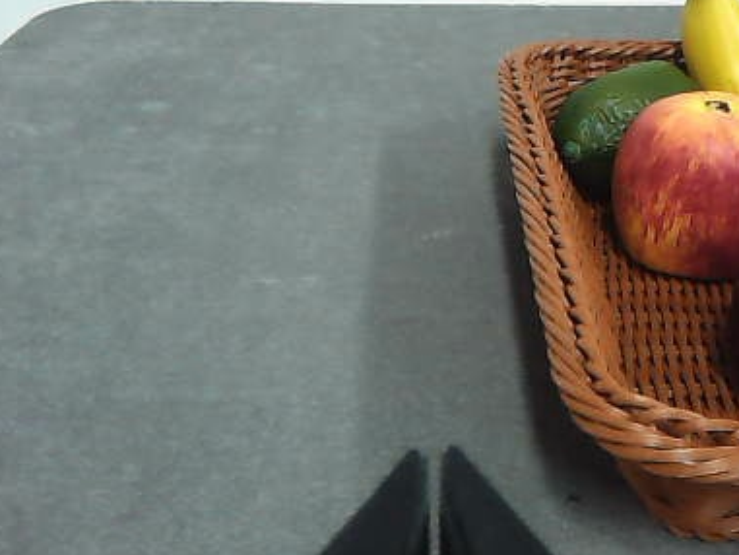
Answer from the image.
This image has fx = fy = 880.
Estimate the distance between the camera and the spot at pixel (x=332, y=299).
~0.359 metres
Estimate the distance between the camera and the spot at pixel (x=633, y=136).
~0.333 metres
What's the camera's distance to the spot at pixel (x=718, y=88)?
~0.392 metres
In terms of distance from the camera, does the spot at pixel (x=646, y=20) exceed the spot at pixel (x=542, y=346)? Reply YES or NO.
YES
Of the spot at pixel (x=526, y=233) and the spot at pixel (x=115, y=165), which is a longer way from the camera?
the spot at pixel (x=115, y=165)
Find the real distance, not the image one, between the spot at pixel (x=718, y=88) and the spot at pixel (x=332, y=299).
~0.202 metres
